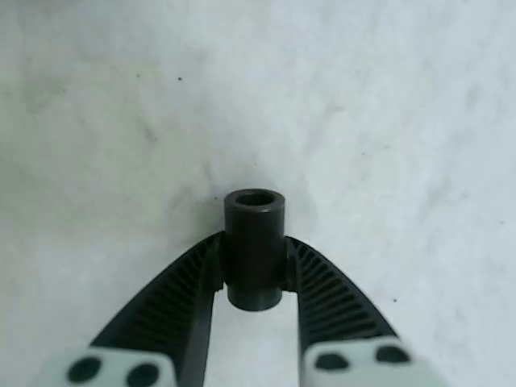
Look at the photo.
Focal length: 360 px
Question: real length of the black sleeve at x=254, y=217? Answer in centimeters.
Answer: It's 4.3 centimetres long.

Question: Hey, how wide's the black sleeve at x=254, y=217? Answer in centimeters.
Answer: I'd put it at 2.1 centimetres.

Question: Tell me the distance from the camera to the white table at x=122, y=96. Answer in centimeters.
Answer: Somewhere near 12.9 centimetres.

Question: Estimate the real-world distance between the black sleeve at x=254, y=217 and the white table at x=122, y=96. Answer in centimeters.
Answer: 6.5 centimetres or so.

